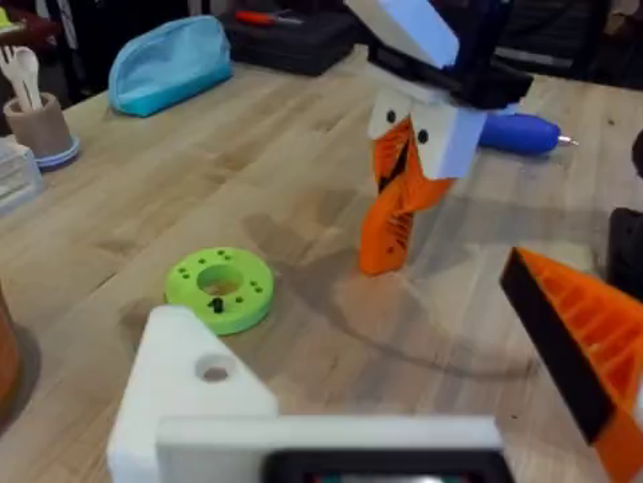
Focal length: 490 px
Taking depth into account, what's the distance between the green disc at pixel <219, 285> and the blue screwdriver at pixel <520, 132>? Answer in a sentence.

My estimate is 410 mm.

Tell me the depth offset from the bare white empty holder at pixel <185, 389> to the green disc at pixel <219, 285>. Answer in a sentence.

I'd say 312 mm.

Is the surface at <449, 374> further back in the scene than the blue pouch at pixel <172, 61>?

No.

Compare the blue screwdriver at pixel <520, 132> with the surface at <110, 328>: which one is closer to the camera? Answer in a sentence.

The surface at <110, 328> is nearer the lens.

